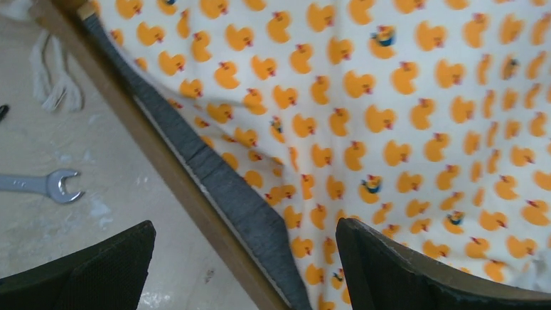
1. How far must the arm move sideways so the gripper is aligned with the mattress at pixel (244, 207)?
left: 1 cm
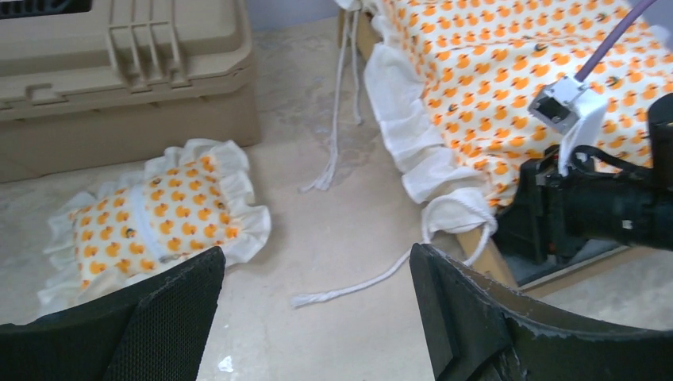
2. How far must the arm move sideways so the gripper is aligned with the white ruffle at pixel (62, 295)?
left: 30 cm
